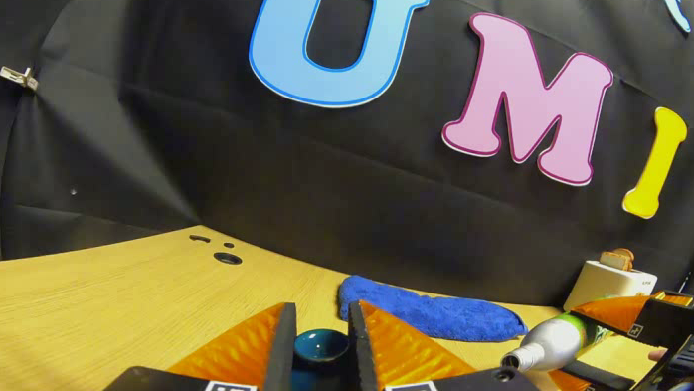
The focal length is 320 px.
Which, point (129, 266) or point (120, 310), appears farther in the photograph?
point (129, 266)

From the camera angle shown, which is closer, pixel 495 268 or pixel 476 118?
pixel 476 118

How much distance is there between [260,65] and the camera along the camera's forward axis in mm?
550

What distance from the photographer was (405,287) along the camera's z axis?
64.3cm

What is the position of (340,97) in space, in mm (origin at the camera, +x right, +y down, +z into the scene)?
(-10, -202, 558)

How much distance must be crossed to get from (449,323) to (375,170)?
33.8 cm

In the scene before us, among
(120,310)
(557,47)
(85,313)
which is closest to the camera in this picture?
(85,313)

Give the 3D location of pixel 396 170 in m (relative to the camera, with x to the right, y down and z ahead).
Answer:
(0.092, -0.051, 0.585)

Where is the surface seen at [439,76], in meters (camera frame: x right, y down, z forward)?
(0.181, -0.251, 0.546)

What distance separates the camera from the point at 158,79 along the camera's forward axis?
0.554m

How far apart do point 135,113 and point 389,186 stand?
573mm

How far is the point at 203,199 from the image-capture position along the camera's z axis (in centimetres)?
66.4

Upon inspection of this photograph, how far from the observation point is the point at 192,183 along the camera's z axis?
64.7 centimetres

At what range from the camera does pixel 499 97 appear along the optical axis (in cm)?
53.7

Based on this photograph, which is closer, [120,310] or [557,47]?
[120,310]

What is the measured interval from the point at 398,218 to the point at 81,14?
82.4 cm

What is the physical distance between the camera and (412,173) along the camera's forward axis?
58.3 cm

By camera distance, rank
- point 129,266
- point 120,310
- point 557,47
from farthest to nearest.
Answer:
1. point 557,47
2. point 129,266
3. point 120,310

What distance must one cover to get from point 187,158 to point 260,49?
1.006 ft

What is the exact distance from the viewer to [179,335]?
10.57 inches

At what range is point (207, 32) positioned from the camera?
0.538m

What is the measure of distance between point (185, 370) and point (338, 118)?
54.5 cm

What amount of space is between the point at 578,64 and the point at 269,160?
707mm
